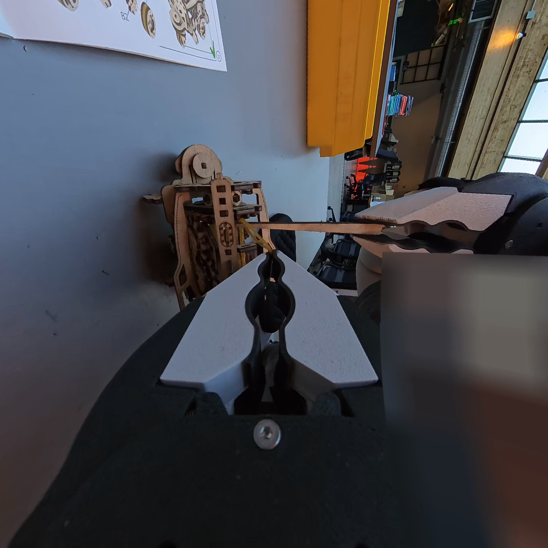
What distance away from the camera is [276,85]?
0.287 metres

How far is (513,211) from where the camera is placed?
162 millimetres

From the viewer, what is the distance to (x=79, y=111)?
0.357 ft

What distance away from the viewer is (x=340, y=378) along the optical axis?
2.56 inches

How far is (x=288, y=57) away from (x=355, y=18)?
0.367ft

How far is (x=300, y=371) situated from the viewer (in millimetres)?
69

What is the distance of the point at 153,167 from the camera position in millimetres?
149

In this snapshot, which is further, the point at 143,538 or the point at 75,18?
the point at 75,18

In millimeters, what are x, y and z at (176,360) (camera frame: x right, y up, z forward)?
(-30, -26, 70)

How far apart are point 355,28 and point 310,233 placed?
13.48 inches

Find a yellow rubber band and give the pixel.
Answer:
[255,235]

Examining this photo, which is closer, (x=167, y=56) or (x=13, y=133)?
(x=13, y=133)

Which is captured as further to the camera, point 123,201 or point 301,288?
point 123,201

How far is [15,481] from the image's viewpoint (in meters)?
0.107

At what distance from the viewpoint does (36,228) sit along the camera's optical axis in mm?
101

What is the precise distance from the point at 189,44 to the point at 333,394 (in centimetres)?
22.6

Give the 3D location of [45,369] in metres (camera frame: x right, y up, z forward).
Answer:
(-0.111, -0.046, 0.112)

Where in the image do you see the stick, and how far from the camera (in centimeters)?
[311, 226], 14.8 centimeters

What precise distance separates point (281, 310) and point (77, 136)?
128mm
